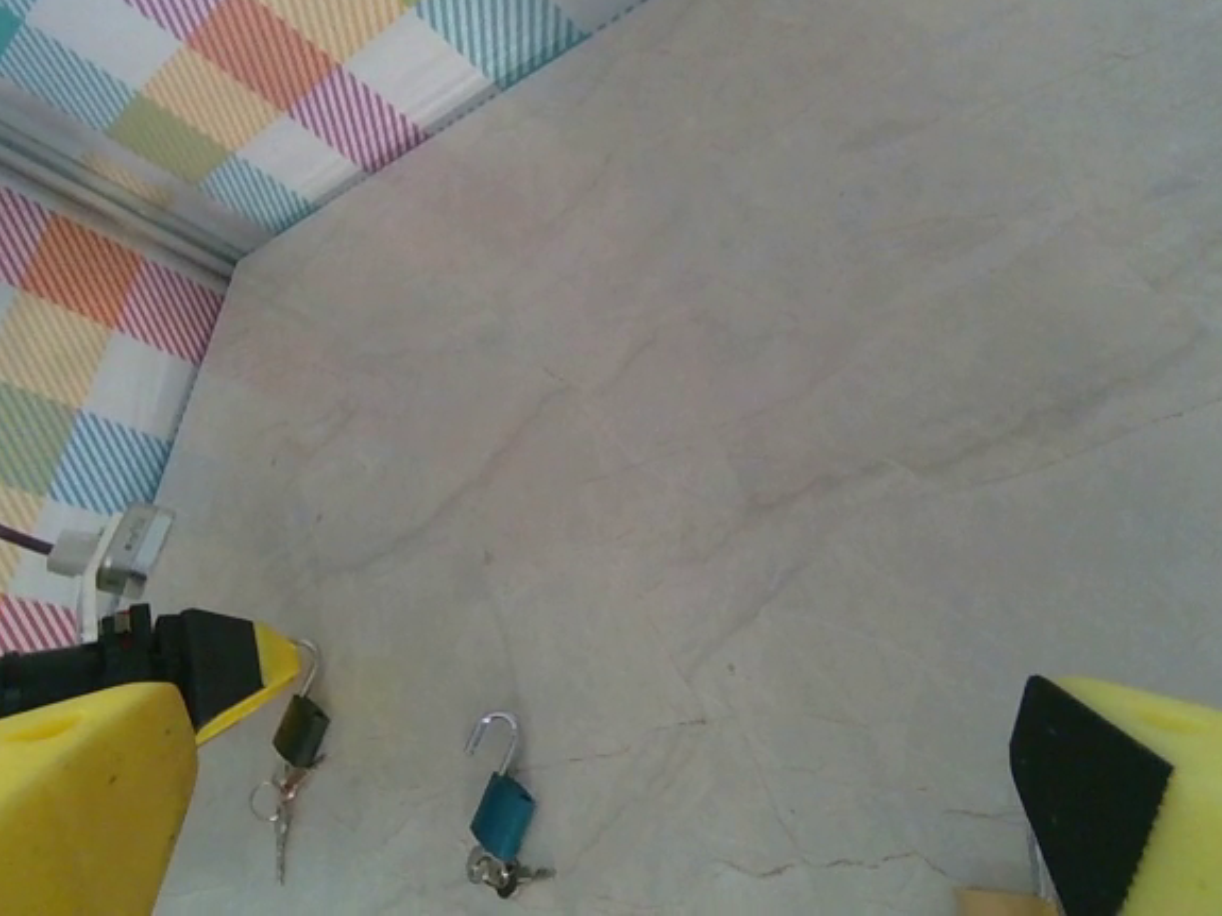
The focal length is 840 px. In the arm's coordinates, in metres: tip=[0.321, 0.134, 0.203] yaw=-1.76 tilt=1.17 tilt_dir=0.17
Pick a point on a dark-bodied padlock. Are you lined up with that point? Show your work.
Dark-bodied padlock: pixel (298, 736)
Spot straight below the gripper: (1074, 847)
Gap right in the picture: about -0.366 m
Gap up in the picture: about 0.077 m
Picture right, in the arm's axes = (cos(yaw), sin(yaw)) = (cos(-1.76), sin(-1.76)) = (-0.188, -0.982)
Picture up, in the arm's axes = (-sin(yaw), cos(yaw)) = (0.982, -0.188)
Move = gap right * picture right + gap up * picture up = -0.366 * (-0.188, -0.982) + 0.077 * (0.982, -0.188) = (0.144, 0.345) m
Target = tip + move = (0.321, 0.134) + (0.144, 0.345) = (0.465, 0.479) m
Length of the move = sqrt(0.144^2 + 0.345^2) = 0.374 m
Lined up (within 0.02 m)? 0.374 >= 0.02, so no
